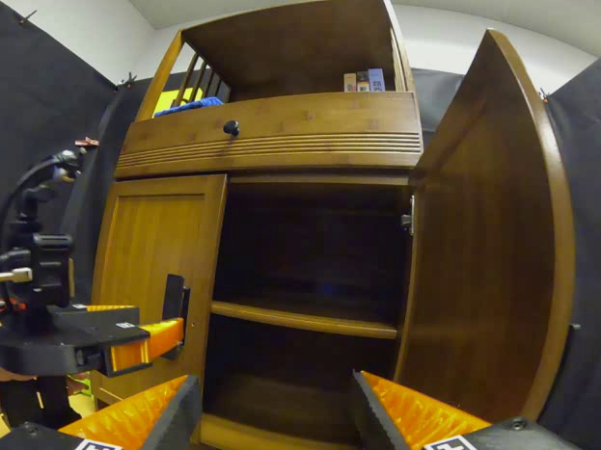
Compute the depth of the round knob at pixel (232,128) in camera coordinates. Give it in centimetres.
45.2 cm
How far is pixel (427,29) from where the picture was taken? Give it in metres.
1.273 m
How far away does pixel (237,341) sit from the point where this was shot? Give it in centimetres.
72.6 cm
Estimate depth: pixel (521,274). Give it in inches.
4.4 in
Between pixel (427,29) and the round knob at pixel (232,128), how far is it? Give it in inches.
61.9 in
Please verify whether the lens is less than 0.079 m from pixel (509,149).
nope
